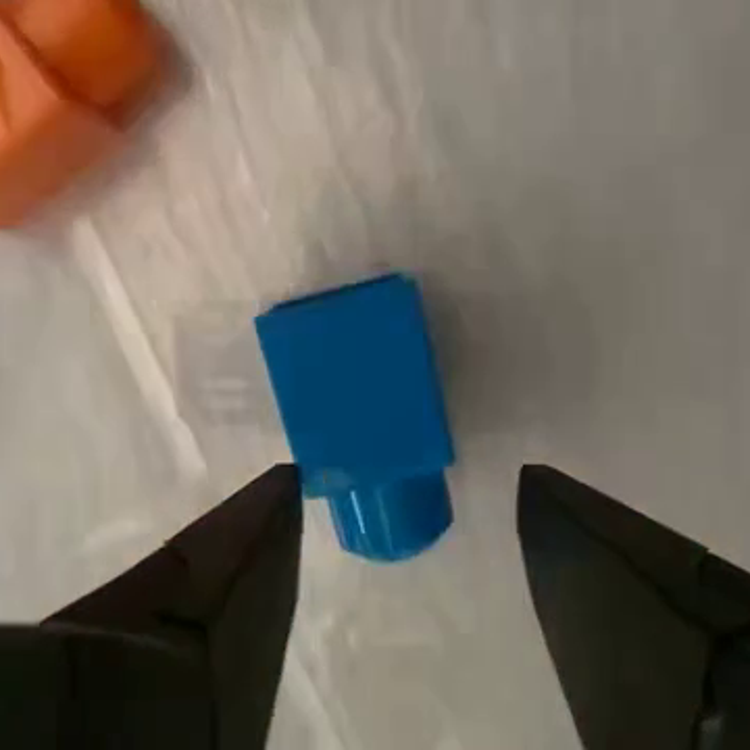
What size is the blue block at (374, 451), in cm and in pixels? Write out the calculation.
Real size: about 5.8 cm
Endpoints: (332, 290), (403, 558)
Size in pixels = sqrt((403 - 332)^2 + (558 - 290)^2) = 277 px
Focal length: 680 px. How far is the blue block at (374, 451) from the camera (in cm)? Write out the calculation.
Depth = focal length * real size / size in pixels = 680 * 5.8 / 277 = 14.2 cm
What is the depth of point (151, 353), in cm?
16.5
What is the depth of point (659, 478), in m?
0.166
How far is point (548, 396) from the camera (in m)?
0.163
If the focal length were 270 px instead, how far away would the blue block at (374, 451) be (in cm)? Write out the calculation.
Depth = focal length * real size / size in pixels = 270 * 5.8 / 277 = 5.7 cm
